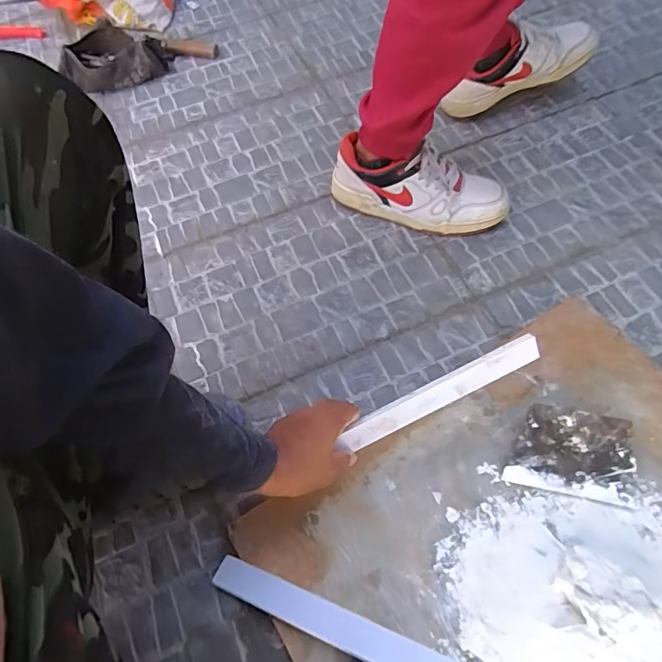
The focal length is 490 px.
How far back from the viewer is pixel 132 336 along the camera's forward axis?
35.0 cm

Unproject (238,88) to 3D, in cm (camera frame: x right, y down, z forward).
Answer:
(-20.7, -54.6, 110.7)

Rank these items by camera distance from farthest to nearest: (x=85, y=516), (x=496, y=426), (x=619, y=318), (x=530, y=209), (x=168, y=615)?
1. (x=530, y=209)
2. (x=619, y=318)
3. (x=496, y=426)
4. (x=168, y=615)
5. (x=85, y=516)

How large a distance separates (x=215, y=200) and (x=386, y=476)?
1.927 feet

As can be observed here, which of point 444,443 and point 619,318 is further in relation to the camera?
point 619,318

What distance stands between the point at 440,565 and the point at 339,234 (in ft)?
1.74

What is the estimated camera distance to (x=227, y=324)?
75.8cm

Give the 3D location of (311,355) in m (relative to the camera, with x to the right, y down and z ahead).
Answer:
(-0.029, 0.035, 0.717)

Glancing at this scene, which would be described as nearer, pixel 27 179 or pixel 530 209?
pixel 27 179

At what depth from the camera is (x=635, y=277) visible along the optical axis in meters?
0.76

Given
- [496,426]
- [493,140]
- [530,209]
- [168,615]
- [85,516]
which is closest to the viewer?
[85,516]

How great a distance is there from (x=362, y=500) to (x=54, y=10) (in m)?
1.42

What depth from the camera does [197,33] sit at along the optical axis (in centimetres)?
124.4

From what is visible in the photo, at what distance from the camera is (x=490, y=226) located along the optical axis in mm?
815

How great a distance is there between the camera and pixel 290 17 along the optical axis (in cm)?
123.2

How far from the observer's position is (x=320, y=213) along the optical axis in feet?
2.86

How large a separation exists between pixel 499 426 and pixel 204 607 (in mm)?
419

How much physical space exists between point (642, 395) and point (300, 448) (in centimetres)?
48.0

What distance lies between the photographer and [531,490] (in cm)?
59.7

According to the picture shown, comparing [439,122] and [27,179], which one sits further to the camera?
[439,122]

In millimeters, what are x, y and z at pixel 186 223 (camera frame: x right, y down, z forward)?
(-259, -193, 880)

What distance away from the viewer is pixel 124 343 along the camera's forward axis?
343mm

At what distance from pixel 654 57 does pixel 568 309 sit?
0.76 metres
